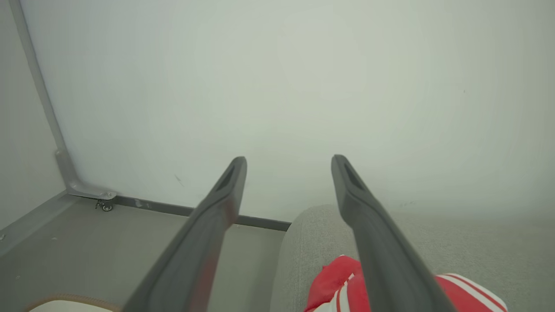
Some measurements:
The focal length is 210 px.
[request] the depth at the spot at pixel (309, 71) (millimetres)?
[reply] 611 millimeters
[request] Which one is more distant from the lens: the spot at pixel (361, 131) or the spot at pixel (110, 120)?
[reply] The spot at pixel (110, 120)
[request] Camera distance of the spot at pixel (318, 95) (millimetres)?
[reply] 638 millimeters
